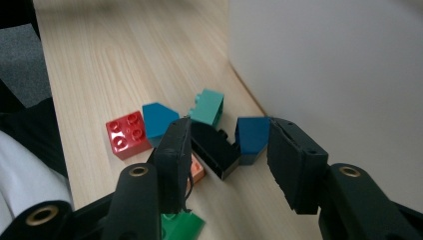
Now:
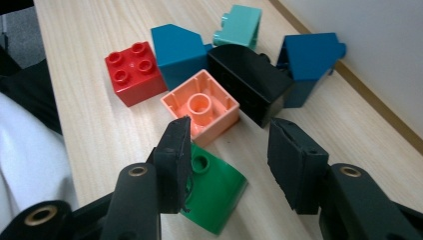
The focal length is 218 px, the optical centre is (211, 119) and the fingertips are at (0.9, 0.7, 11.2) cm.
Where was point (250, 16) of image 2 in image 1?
[215, 99]
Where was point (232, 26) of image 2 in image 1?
[202, 106]
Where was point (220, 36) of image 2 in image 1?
[193, 114]
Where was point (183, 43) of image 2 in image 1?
[165, 119]
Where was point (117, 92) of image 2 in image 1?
[114, 151]
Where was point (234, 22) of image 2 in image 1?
[203, 103]
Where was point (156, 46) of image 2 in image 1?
[145, 119]
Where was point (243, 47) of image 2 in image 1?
[208, 126]
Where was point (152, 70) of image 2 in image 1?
[142, 137]
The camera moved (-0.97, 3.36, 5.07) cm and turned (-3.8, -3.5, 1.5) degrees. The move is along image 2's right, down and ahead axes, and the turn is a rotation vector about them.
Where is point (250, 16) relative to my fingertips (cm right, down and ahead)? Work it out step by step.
In image 1: (215, 99)
Lens distortion: small
Without the rotation = (215, 99) rotated by (3.8, 3.5, -1.5) degrees = (228, 84)
Parallax in y = 84 - 16 = 68 px
Pixels from centre = 84 - 119 = -35 px
Depth = (focal length * move down - pixels from centre * move ahead) / parallax = (218 * 3.36 - (-35) * 5.07) / 68 = (732.48 - (-177.45)) / 68 = 909.93 / 68 = 13.4 cm
Right of the camera = (x - centre x) * depth / focal length = (250 - 211) * 13.4 / 218 = 2.4 cm
Down from the camera = (y - centre y) * depth / focal length = (16 - 119) * 13.4 / 218 = -6.3 cm
Offset = (right, down, depth) - fingertips = (2.4, -6.3, 13.4) - (0.9, 0.7, 11.2) = (1.5, -7.0, 2.2) cm
Would closing now pinch that exact spot? no
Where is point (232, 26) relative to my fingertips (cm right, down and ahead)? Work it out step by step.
In image 1: (202, 106)
Lens distortion: small
Without the rotation = (202, 106) rotated by (3.8, 3.5, -1.5) degrees = (215, 91)
Parallax in y = 91 - 26 = 65 px
Pixels from centre = 91 - 119 = -28 px
Depth = (focal length * move down - pixels from centre * move ahead) / parallax = (218 * 3.36 - (-28) * 5.07) / 65 = (732.48 - (-141.96)) / 65 = 874.44 / 65 = 13.5 cm
Right of the camera = (x - centre x) * depth / focal length = (232 - 211) * 13.5 / 218 = 1.3 cm
Down from the camera = (y - centre y) * depth / focal length = (26 - 119) * 13.5 / 218 = -5.8 cm
Offset = (right, down, depth) - fingertips = (1.3, -5.8, 13.5) - (0.9, 0.7, 11.2) = (0.4, -6.5, 2.3) cm
Would closing now pinch that exact spot? no
